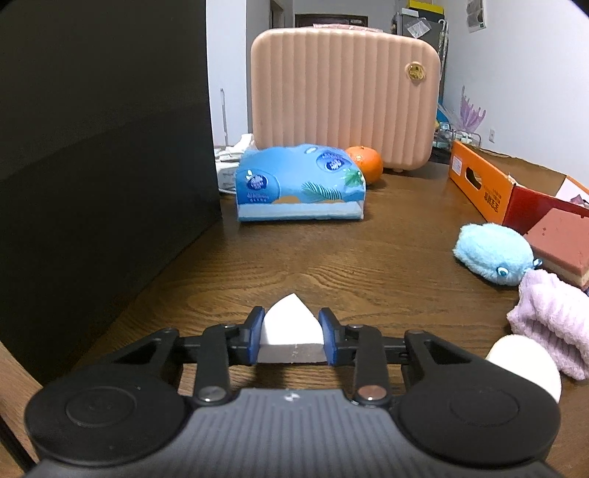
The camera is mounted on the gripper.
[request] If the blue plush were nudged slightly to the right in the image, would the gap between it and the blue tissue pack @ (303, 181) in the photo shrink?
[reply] No.
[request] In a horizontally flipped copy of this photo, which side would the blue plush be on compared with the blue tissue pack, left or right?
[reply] Left.
